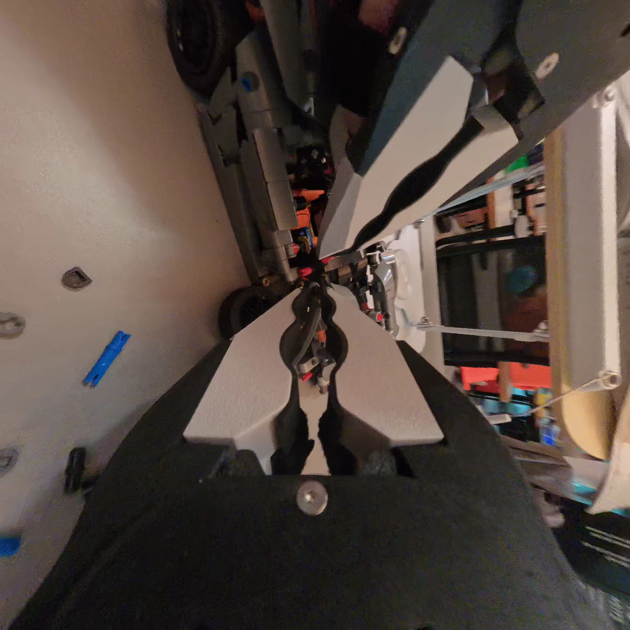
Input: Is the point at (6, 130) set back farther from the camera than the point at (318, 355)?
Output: No.
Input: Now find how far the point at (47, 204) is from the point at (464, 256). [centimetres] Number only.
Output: 120.0
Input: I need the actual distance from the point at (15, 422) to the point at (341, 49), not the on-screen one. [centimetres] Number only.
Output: 18.1
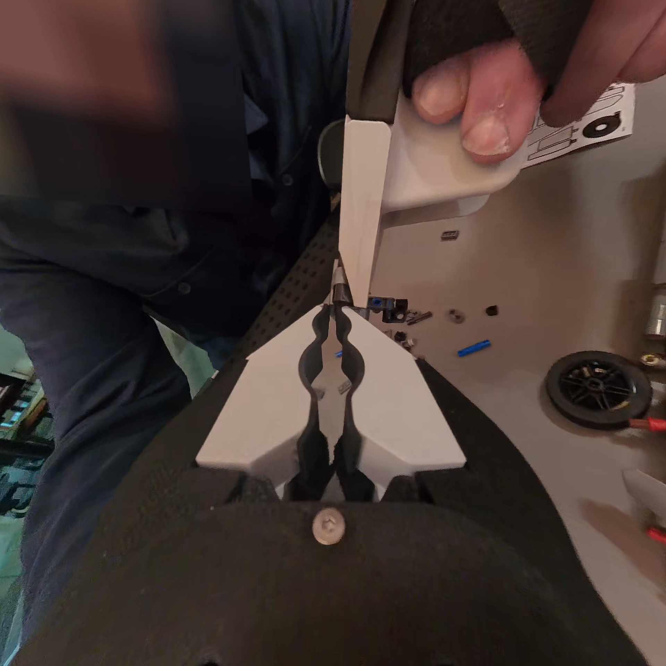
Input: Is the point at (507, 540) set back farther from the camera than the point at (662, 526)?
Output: No.
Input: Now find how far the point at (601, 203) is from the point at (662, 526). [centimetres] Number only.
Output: 21.0
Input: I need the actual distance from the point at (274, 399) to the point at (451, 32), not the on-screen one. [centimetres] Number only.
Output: 10.8
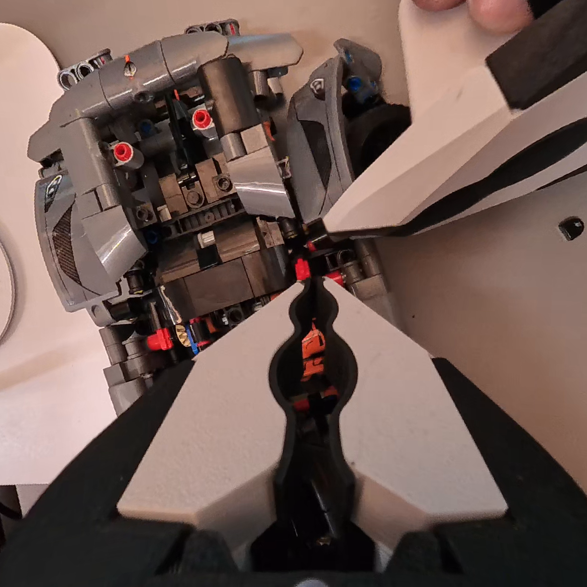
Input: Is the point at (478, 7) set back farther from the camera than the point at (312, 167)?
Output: No.
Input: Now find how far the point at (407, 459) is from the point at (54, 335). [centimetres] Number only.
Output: 20.3
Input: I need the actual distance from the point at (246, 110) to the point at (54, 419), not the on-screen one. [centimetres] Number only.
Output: 18.6
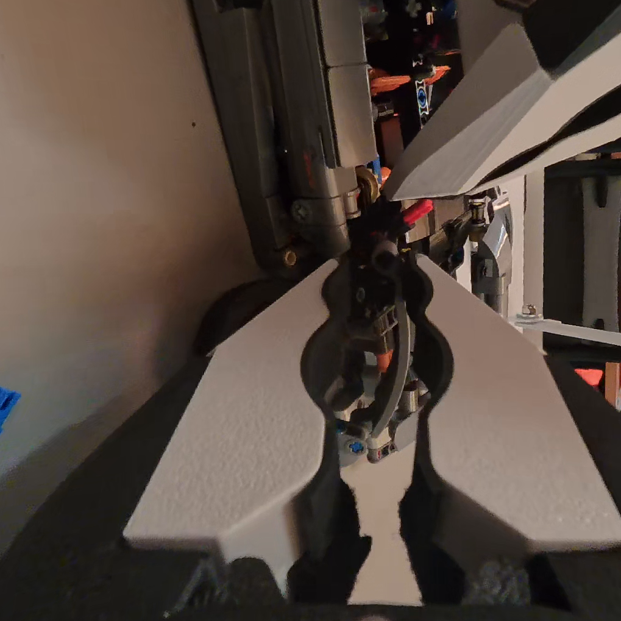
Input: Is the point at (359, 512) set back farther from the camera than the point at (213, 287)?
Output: Yes.
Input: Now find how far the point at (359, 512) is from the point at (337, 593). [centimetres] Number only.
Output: 3.3
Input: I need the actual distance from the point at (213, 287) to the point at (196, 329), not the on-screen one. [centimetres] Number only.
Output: 1.4
